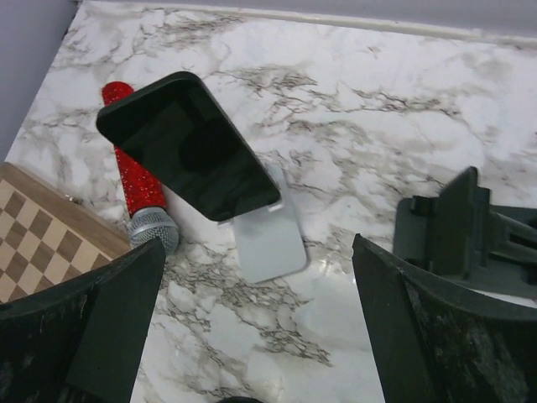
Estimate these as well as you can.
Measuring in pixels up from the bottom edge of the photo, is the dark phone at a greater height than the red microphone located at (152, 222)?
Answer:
yes
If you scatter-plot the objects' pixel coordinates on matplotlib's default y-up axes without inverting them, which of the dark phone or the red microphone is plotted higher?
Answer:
the red microphone
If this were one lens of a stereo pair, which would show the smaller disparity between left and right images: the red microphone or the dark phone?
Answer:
the red microphone
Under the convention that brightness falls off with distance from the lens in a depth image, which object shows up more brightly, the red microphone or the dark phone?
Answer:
the dark phone
